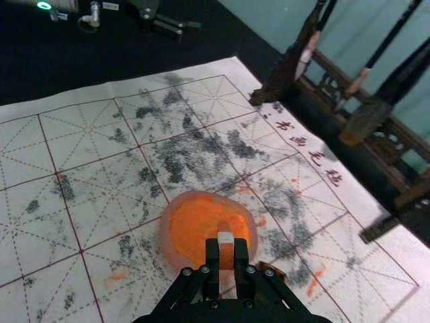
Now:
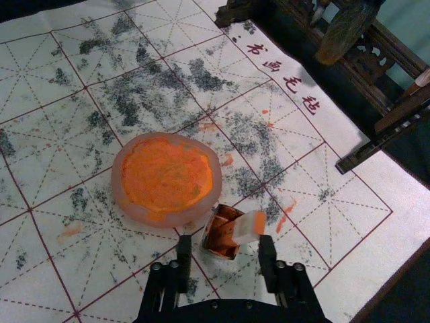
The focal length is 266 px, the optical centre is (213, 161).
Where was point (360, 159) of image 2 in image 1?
[383, 231]
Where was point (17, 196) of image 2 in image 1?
[72, 238]
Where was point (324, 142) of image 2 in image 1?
[347, 212]
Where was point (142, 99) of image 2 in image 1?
[186, 160]
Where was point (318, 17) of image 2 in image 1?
[341, 106]
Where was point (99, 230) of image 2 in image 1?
[143, 277]
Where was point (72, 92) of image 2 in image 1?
[127, 149]
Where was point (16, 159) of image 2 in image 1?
[75, 203]
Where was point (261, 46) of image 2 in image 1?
[288, 124]
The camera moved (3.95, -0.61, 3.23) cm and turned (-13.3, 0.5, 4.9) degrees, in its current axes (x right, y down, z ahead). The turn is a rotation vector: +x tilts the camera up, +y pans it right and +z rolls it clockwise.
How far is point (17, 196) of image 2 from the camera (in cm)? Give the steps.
Same point in image 1: (72, 238)
Lens distortion: small
With the camera's turn undone = (72, 238) rotated by (13.3, -0.5, -4.9) degrees = (79, 186)
Disparity in x = 79 − 17 = 62 px
Pixels from centre = 79 − 213 = -134 px
Depth = (focal length × move right − pixels from centre × move ahead) ÷ disparity = (266 × 3.95 − (-134) × 3.23) ÷ 62 = (1050.7 − (-432.82)) ÷ 62 = 1483.52 ÷ 62 = 23.9 cm
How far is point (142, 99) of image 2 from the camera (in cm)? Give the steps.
Same point in image 1: (186, 160)
Lens distortion: small
With the camera's turn undone = (186, 160) rotated by (13.3, -0.5, -4.9) degrees = (180, 100)
Disparity in x = 180 − 142 = 38 px
Pixels from centre = 180 − 213 = -33 px
Depth = (focal length × move right − pixels from centre × move ahead) ÷ disparity = (266 × 3.95 − (-33) × 3.23) ÷ 38 = (1050.7 − (-106.59)) ÷ 38 = 1157.29 ÷ 38 = 30.5 cm
